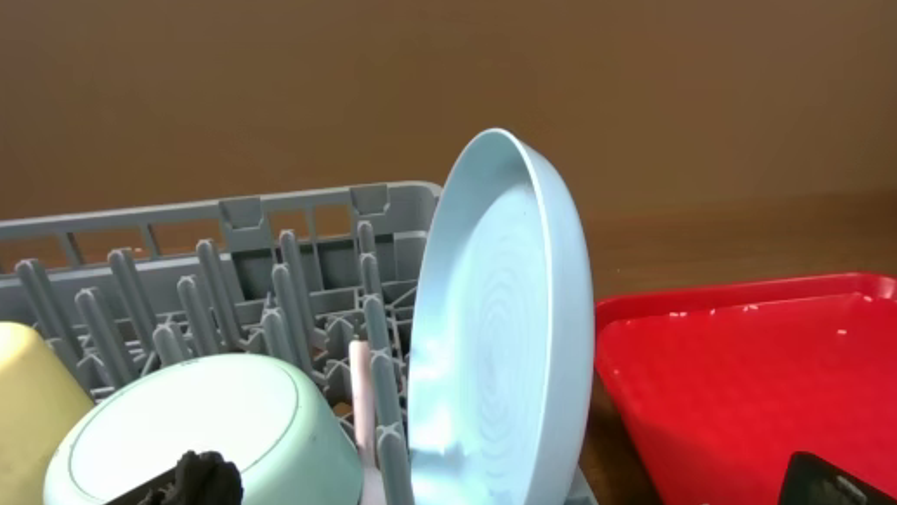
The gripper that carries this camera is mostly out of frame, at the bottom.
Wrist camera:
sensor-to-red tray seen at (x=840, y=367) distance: 15.6 in
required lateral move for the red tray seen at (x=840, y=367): right
